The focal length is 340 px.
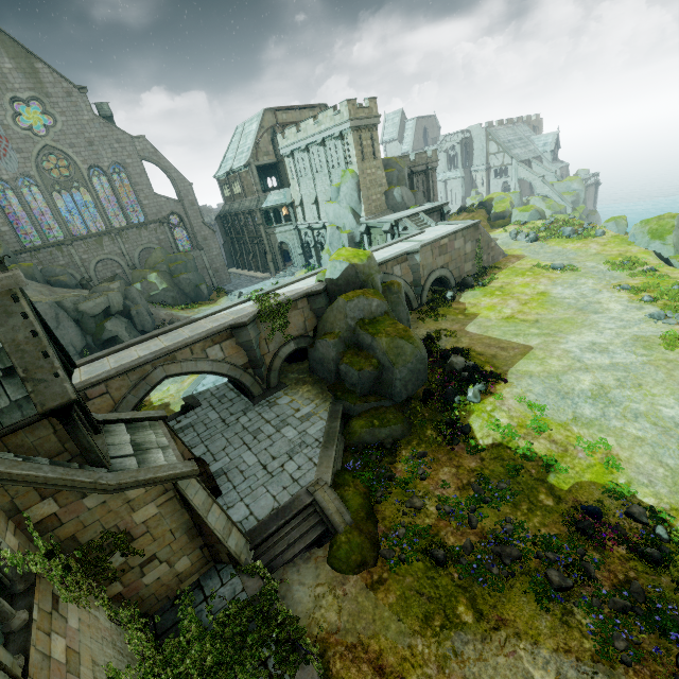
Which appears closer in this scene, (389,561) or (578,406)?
(389,561)

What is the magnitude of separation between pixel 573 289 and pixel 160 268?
1723 inches

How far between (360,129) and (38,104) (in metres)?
37.6

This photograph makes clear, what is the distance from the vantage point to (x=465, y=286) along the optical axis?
2906cm

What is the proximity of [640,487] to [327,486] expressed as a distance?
443 inches

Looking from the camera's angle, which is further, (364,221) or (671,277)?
(364,221)

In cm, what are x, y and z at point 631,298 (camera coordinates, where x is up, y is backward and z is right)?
(265, -2200, 1894)

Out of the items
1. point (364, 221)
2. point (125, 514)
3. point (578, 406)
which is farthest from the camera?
point (364, 221)

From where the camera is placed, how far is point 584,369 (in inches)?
655

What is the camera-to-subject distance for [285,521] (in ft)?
41.2

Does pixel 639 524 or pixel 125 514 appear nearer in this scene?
pixel 125 514

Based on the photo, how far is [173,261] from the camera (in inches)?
1726

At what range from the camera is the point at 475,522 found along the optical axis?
12.0m

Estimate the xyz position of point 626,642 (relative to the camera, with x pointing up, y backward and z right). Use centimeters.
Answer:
(-763, -855, 723)

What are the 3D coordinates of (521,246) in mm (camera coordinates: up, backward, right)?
(10134, -37062, 19863)

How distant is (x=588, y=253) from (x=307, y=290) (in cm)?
2740

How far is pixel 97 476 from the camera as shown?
28.7 feet

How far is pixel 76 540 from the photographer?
870 cm

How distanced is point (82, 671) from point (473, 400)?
604 inches

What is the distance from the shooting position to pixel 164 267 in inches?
1686

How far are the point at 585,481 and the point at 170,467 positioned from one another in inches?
566

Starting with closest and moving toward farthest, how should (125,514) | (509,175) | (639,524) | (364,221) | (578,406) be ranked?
(125,514), (639,524), (578,406), (364,221), (509,175)

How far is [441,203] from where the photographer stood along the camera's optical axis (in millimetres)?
36000
